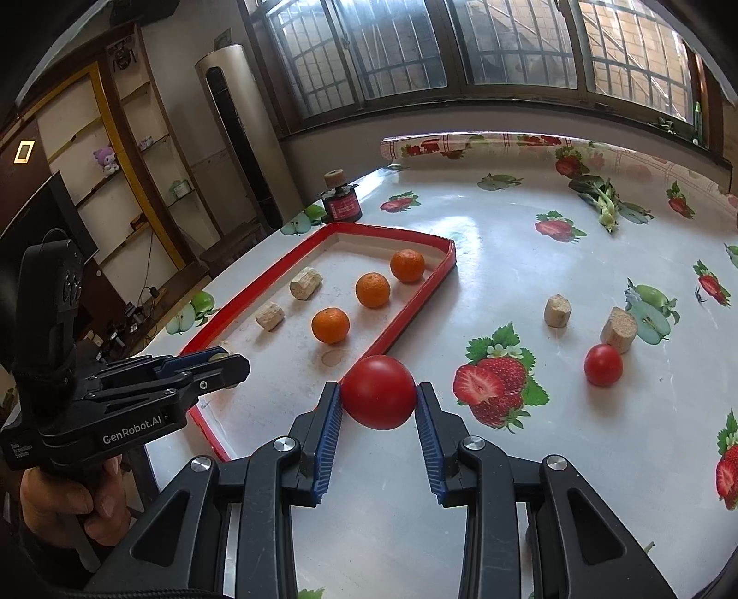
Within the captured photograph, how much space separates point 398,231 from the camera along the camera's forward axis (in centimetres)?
33.5

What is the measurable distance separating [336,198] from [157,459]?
1.433 ft

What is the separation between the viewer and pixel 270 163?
1.67 m

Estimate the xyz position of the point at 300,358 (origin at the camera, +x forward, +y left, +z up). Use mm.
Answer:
(264, 73, -40)

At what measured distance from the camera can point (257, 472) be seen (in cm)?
6.4

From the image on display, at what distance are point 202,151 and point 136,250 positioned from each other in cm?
86.5

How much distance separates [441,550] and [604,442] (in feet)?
0.43

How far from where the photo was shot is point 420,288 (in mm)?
248

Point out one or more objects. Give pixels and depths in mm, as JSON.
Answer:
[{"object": "big red tomato", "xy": [378, 391], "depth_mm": 109}, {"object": "worktop", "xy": [508, 258], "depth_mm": 295}, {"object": "smaller red tomato", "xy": [602, 365], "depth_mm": 155}, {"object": "leafy green vegetable", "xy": [598, 195], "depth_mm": 324}]

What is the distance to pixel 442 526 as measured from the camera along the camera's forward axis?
13.6cm

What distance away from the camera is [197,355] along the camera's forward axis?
177 mm

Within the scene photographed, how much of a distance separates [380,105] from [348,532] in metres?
1.86

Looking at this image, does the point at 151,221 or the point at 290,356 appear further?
the point at 151,221

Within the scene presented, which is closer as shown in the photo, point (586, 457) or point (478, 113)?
point (586, 457)

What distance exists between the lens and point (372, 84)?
1.35 metres

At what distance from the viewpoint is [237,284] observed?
39.9 cm

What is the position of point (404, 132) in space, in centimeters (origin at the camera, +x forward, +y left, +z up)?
(130.7, -15.3, 100.5)

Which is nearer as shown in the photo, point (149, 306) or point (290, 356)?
point (290, 356)
